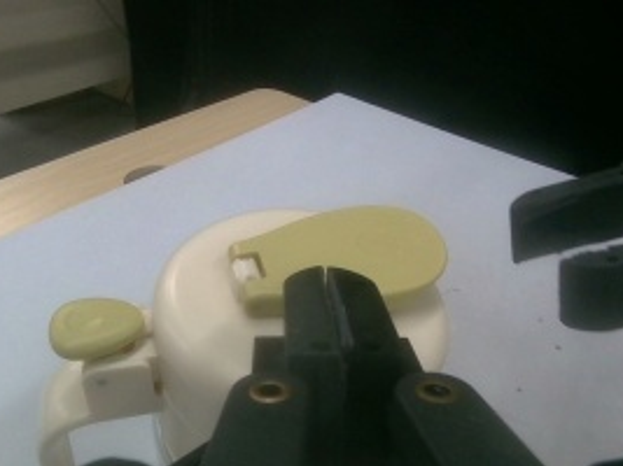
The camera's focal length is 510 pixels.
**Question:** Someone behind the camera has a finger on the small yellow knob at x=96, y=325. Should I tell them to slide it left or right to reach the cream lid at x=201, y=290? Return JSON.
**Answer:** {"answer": "right"}

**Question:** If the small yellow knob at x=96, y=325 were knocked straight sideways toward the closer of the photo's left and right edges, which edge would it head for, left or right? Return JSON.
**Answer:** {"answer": "left"}

